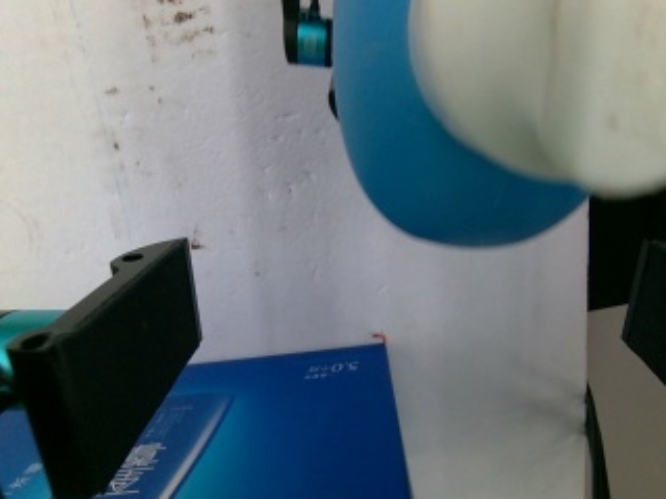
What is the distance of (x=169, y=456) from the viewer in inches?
8.65

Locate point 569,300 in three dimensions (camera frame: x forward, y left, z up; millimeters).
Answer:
(295, -162, -35)

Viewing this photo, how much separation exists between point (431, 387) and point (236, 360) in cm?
13.6

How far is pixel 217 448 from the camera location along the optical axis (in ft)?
0.72

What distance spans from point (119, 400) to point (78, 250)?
0.26m

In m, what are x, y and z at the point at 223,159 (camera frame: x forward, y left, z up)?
(0.281, 0.066, 0.055)

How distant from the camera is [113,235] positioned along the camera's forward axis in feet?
0.96

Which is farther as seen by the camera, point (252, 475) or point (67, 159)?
point (67, 159)

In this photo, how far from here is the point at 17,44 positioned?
10.64 inches

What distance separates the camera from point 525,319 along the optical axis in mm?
299

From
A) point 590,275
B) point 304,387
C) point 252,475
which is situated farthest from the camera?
point 590,275

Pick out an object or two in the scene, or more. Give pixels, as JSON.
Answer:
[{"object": "cap", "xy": [577, 88]}]

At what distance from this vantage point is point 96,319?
7.1 centimetres

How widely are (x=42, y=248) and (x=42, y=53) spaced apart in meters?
0.12

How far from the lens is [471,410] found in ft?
1.03

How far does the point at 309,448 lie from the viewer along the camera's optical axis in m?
0.21

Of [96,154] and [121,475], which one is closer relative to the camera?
[121,475]

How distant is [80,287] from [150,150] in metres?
0.10
